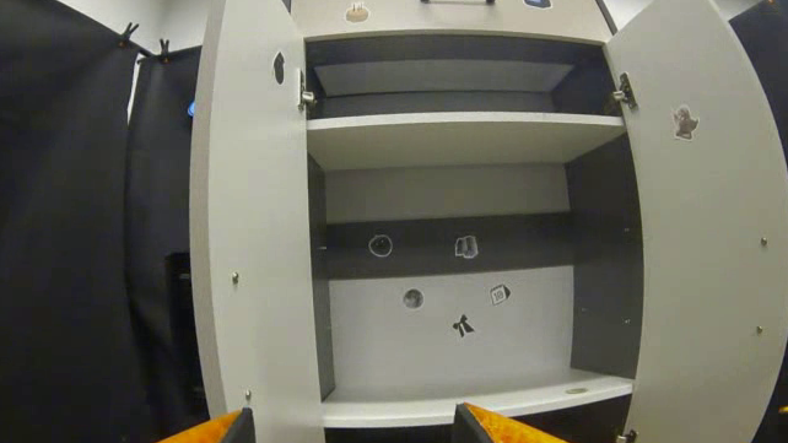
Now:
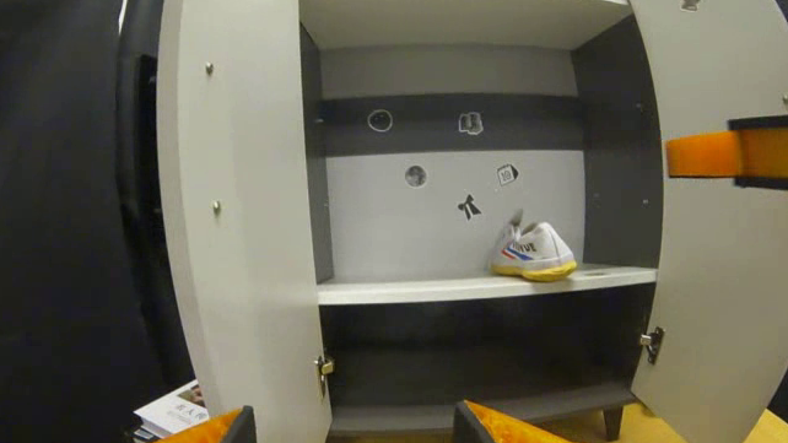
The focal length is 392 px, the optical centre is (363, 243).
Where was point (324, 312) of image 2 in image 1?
[327, 429]
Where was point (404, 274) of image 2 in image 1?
[401, 385]
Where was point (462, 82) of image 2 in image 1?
[458, 203]
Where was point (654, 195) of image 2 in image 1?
[635, 313]
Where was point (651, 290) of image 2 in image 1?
[626, 401]
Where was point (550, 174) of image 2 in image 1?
[540, 292]
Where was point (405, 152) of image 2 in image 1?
[404, 276]
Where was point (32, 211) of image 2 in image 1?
[43, 301]
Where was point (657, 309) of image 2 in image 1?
[631, 416]
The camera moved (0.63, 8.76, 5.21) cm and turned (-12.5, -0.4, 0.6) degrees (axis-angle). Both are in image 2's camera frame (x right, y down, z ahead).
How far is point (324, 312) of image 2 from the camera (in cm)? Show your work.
Same point in image 1: (327, 429)
Lens distortion: too large to triangulate
Depth by eye ≈ 49.1 cm
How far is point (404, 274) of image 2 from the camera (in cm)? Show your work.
Same point in image 1: (401, 385)
Lens distortion: too large to triangulate
Depth by eye ≈ 72.6 cm
